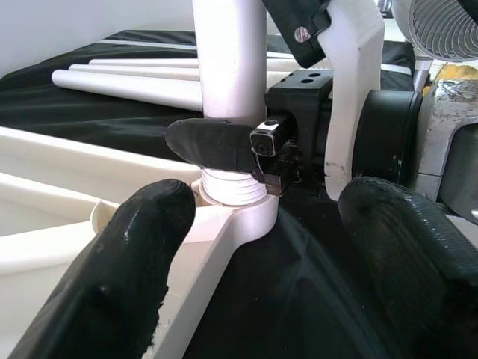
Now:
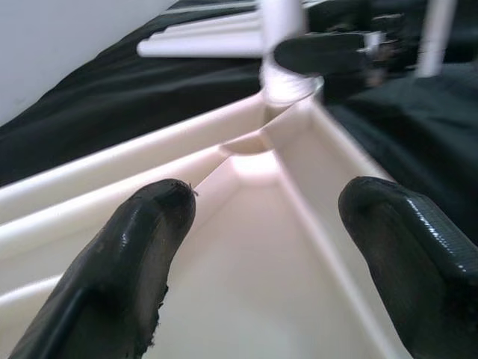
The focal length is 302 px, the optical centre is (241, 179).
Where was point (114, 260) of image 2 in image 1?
on the gripper
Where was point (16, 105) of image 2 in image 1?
out of view
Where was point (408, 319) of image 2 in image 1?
on the gripper
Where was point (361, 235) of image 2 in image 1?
on the gripper
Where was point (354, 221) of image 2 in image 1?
on the gripper
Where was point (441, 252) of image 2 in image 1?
on the gripper
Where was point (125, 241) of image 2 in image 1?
on the gripper
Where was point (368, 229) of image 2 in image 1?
on the gripper
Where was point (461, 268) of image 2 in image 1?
on the gripper
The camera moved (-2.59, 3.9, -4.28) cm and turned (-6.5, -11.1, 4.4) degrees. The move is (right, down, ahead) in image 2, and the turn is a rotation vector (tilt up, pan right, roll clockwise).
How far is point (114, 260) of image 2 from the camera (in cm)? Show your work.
Same point in image 1: it moves with the camera, so can't triangulate
Depth ≈ 5.9 cm
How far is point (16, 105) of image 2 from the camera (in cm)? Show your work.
Same point in image 1: out of view, so can't triangulate
Depth ≈ 48.8 cm
